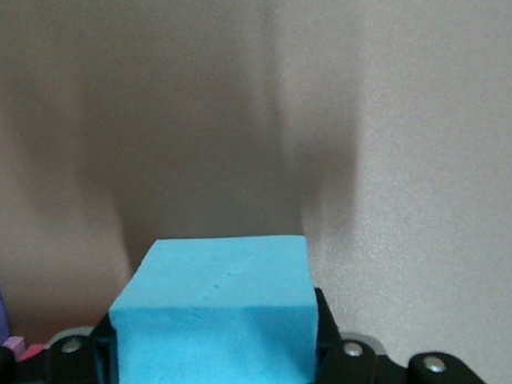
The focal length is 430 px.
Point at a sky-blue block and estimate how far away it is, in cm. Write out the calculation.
Location: (215, 317)
Opposite edges: (115, 328), (316, 328)
Size in the image = 316 − 115 = 201 px
True size ≈ 5.6 cm
Depth = focal length × true size ÷ size in the image = 430 × 5.6 ÷ 201 = 12.0 cm
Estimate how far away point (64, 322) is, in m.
0.188
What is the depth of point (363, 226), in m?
0.170
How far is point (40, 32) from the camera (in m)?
0.160
